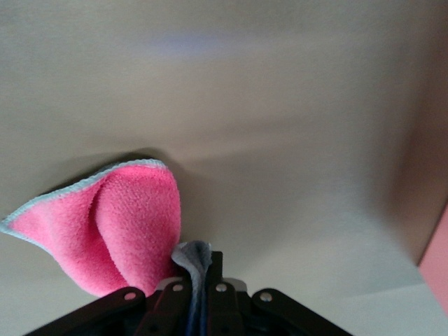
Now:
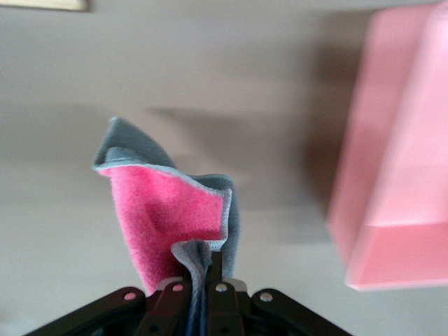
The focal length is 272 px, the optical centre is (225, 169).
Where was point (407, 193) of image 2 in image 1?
out of view
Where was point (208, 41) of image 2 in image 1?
[221, 44]
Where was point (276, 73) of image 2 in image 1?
[353, 81]
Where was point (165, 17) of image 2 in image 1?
[128, 11]
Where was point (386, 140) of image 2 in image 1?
out of view
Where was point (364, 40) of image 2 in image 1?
out of view
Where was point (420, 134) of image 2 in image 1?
out of view
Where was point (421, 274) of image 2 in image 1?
out of view
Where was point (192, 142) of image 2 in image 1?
[213, 207]
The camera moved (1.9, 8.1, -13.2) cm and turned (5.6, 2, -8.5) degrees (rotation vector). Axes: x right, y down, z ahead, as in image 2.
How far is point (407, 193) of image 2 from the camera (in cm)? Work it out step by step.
Same point in image 1: out of view, so can't triangulate
Depth ≈ 39.7 cm
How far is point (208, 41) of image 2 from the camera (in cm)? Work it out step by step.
Same point in image 1: (221, 44)
Lens distortion: small
With the camera's turn undone = (221, 44) rotated by (-5.6, -2, 8.5) degrees = (228, 75)
Parallax in y = 75 - 41 = 34 px
Pixels from centre = 75 - 169 = -94 px
Depth = (focal length × move down - pixels from centre × move ahead) / parallax = (272 × 8.1 - (-94) × (-13.2)) / 34 = (2203.2 - 1240.8) / 34 = 962.4 / 34 = 28.3 cm
